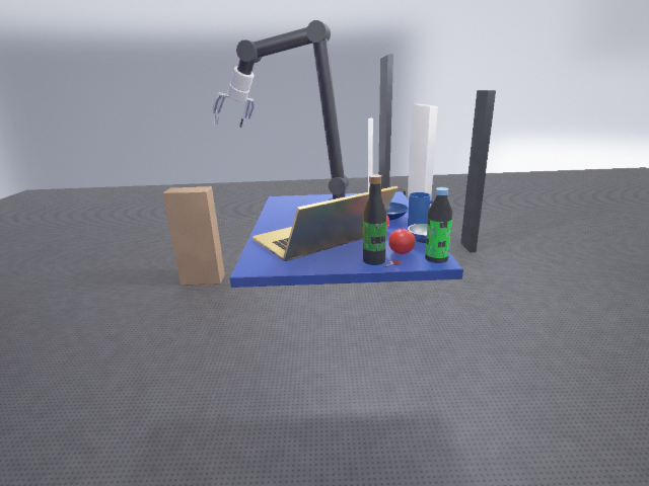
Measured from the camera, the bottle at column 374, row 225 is 97 centimetres away.
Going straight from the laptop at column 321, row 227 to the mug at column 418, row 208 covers 38 centimetres.
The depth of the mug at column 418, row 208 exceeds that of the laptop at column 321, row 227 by 21 centimetres.
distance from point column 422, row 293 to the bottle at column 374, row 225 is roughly 158 centimetres
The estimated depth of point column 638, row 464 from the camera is 130 centimetres.
